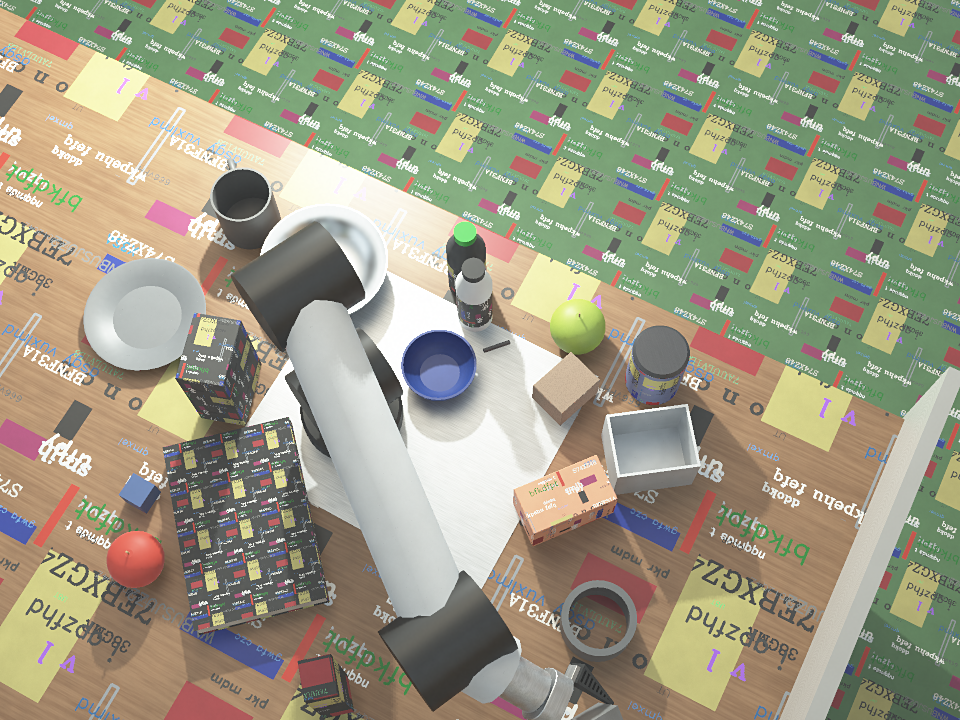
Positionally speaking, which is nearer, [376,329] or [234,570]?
[234,570]

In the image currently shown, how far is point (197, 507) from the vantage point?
1651 mm

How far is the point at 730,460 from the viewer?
1.698 m

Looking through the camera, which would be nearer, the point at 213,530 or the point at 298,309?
the point at 298,309

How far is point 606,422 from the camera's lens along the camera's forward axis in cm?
164.1

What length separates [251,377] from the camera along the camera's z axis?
1.713 metres

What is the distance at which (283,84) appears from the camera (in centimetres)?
282.9

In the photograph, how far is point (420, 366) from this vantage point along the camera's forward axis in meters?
1.747

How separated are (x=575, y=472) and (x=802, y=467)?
31.5 cm

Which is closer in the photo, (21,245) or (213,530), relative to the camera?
(213,530)

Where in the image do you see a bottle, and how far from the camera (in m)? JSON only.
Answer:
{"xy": [474, 296], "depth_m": 1.665}

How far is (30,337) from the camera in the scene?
1.776 metres

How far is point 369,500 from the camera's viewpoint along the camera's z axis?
136.2 centimetres

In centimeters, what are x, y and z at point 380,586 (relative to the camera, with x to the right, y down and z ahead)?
(-12.8, 29.2, 164.2)

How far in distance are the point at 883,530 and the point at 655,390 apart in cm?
34.2

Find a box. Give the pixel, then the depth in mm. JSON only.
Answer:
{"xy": [219, 369], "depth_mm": 1590}

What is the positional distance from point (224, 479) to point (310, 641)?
238 millimetres

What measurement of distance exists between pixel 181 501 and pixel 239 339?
0.227m

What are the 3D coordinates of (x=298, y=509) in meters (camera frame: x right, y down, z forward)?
(-0.235, 0.193, 1.648)
